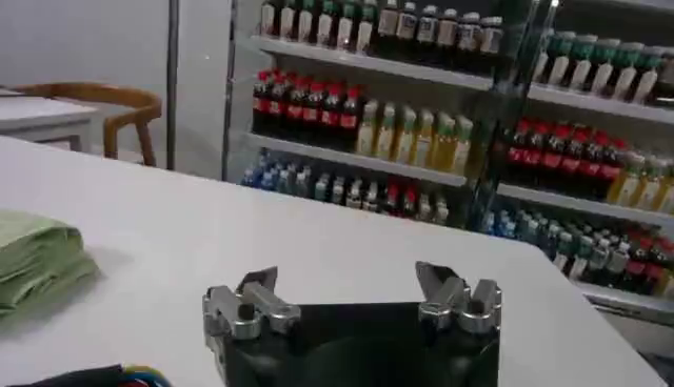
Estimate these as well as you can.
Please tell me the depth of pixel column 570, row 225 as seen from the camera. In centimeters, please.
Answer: The camera is 143.3 centimeters from pixel column 570, row 225.
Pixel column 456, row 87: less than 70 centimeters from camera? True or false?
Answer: false
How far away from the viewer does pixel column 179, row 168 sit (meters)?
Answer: 2.114 meters or so.
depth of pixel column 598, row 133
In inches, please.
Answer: Close to 53.7 inches.
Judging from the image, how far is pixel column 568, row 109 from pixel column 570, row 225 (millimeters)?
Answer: They're about 488 millimeters apart.
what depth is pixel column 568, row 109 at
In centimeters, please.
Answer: Roughly 146.0 centimeters from the viewpoint.
